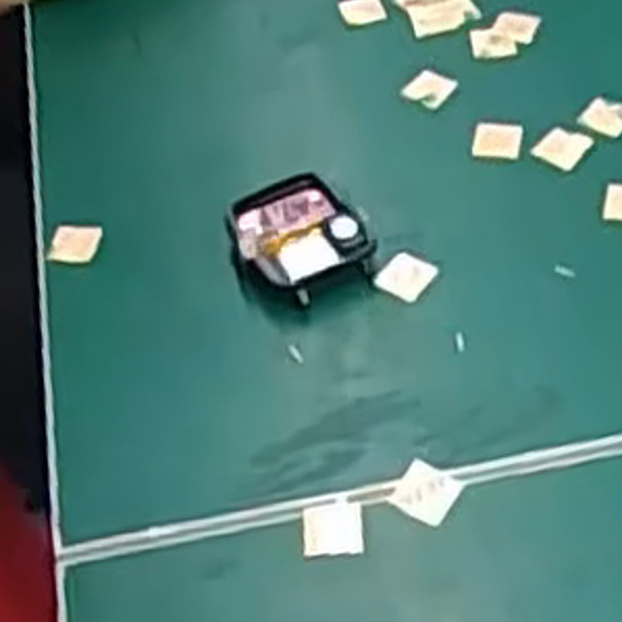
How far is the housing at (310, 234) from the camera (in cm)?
46.1
